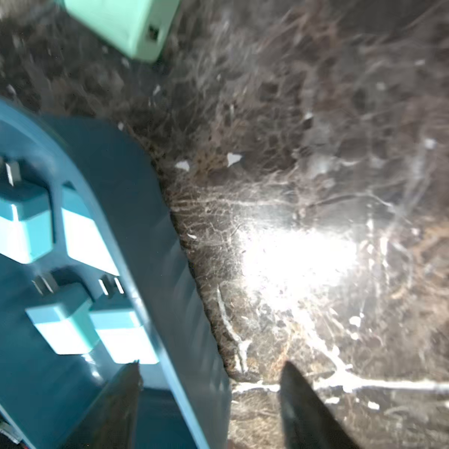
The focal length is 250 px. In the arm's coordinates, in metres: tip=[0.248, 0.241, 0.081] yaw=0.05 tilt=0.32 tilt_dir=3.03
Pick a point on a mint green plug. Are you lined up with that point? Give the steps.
Mint green plug: at (133, 24)
Where the gripper would land: (242, 271)
Offset right in the image ≈ -0.043 m
Offset up in the image ≈ 0.113 m
Image right, in the arm's axes = (cos(yaw), sin(yaw)) = (cos(0.05), sin(0.05)) = (0.999, 0.050)
Image up, in the arm's axes = (-sin(yaw), cos(yaw)) = (-0.050, 0.999)
Move = offset right * image right + offset up * image up = -0.043 * (0.999, 0.050) + 0.113 * (-0.050, 0.999) = (-0.049, 0.111) m
New position = tip + move = (0.248, 0.241) + (-0.049, 0.111) = (0.199, 0.352) m
Length of the move = sqrt((-0.049)^2 + 0.111^2) = 0.121 m
Lined up (within 0.02 m)? 0.121 >= 0.02, so no
